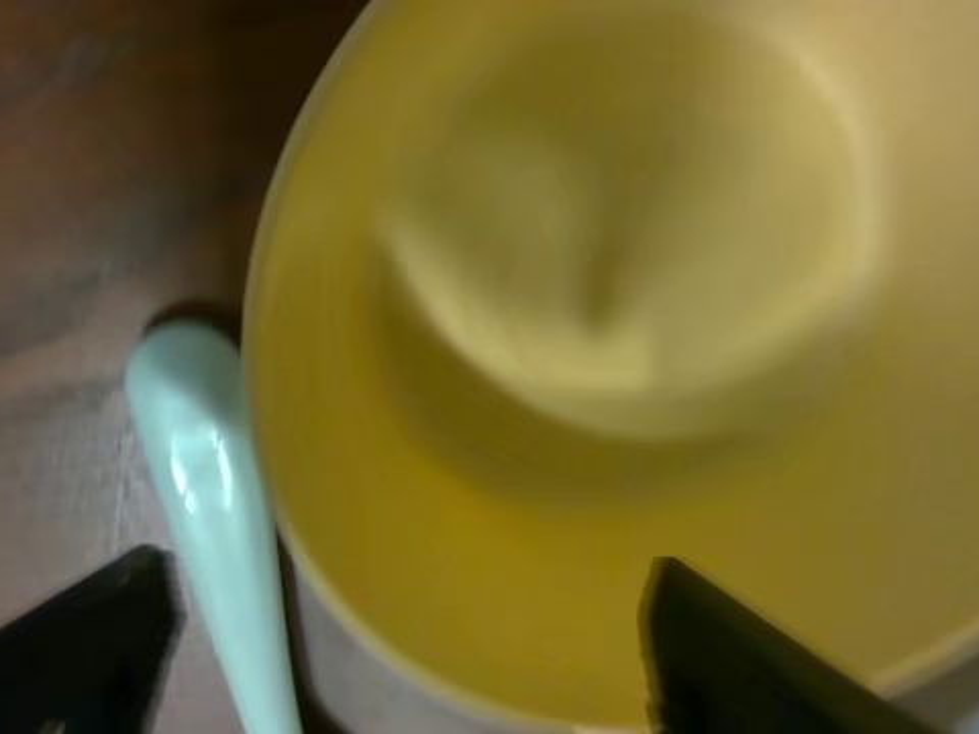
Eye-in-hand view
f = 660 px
The end effector points straight at the mint green spoon after shifting 39 mm to the left and 21 mm up.
To be level with the mint green spoon, the gripper must still advance 36 mm.
